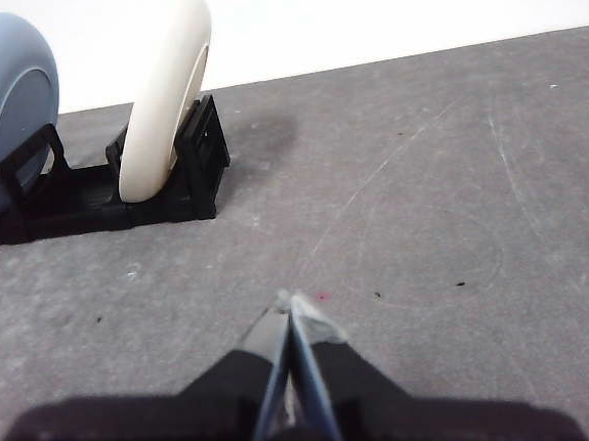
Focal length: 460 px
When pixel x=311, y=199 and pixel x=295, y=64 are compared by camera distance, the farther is pixel x=295, y=64.
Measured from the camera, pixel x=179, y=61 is 33.5 cm away.
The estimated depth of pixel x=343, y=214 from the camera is 38.7 cm.
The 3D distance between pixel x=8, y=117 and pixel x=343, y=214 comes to 30.0 cm.
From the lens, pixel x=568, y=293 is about 27.6 cm away.
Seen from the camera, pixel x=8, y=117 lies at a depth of 39.8 cm.
